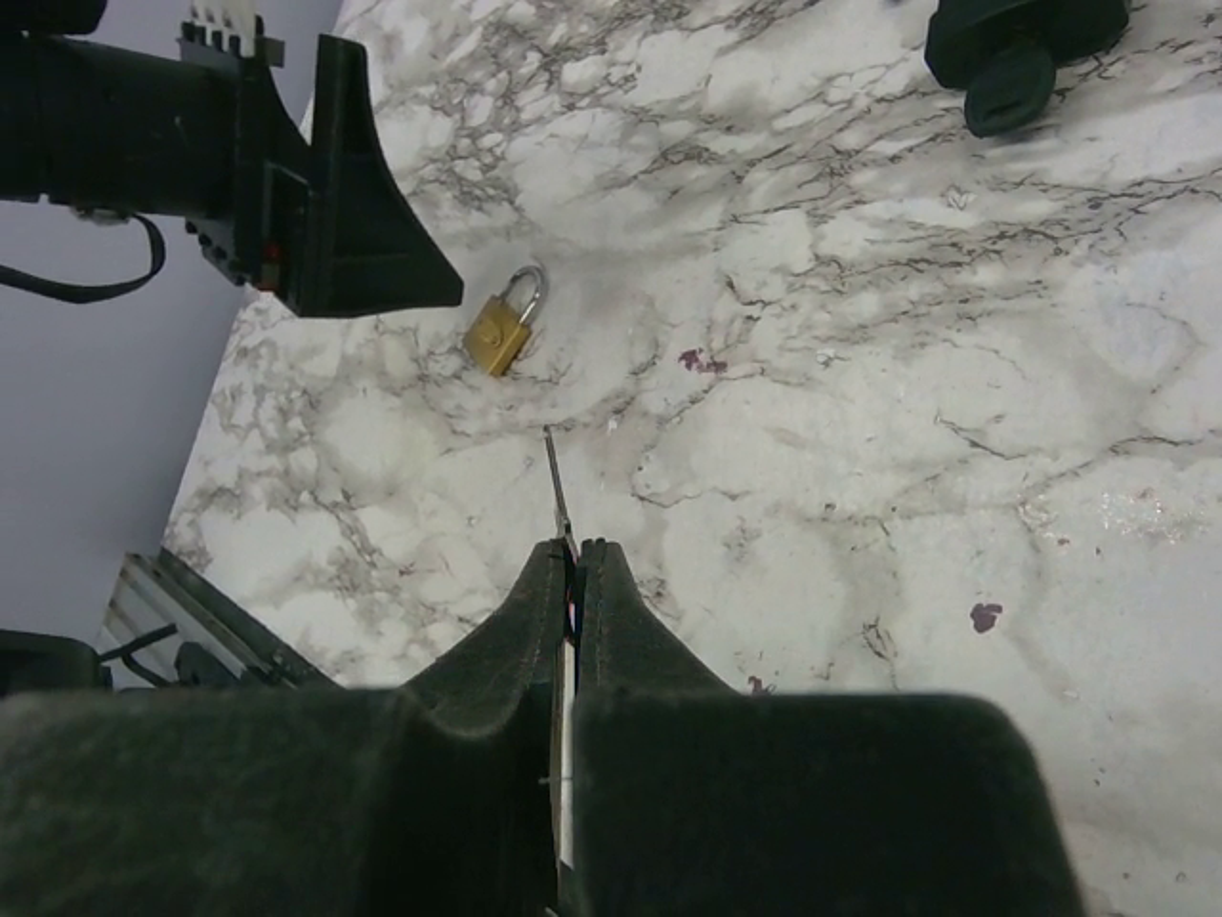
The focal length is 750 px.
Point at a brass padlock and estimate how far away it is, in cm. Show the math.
Position in the image: (499, 335)
Endpoints: (478, 363), (541, 270)
Size in the image = √((541 - 478)² + (363 - 270)²) = 112 px
True size ≈ 5.9 cm
Depth = focal length · true size / size in the image = 750 · 5.9 / 112 = 39.5 cm
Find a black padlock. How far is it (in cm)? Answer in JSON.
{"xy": [995, 48], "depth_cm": 24.1}
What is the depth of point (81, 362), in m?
0.631
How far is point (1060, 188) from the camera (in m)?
0.234
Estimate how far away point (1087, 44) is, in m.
0.232
